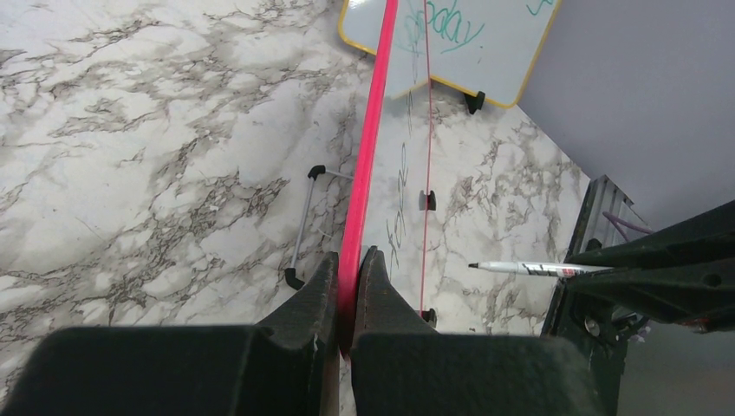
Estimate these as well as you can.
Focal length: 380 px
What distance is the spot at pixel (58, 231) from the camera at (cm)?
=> 30.2 cm.
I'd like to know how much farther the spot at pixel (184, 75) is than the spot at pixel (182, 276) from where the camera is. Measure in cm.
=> 9.5 cm.
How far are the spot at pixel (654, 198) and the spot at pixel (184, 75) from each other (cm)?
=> 90.4 cm.
